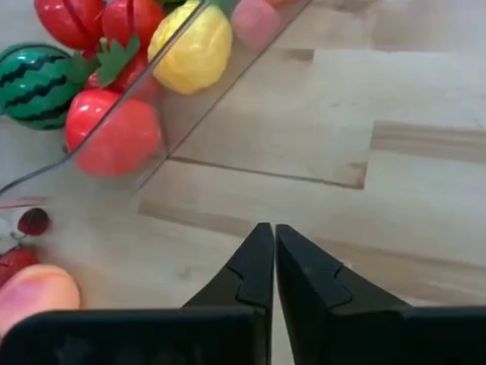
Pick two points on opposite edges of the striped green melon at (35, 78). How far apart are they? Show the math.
Real span: about 5.9 cm
Endpoints: (16, 120), (52, 45)
Span in the image = sqrt((52 - 16)^2 + (120 - 45)^2) = 83 px
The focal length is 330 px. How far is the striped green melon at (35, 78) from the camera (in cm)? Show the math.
Depth = focal length * real span / span in the image = 330 * 5.9 / 83 = 23.5 cm
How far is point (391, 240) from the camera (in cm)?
19.3
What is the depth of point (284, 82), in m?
0.223
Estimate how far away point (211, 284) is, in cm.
6.6
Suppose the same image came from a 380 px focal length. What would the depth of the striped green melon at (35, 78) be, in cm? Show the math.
Depth = focal length * real span / span in the image = 380 * 5.9 / 83 = 27.0 cm
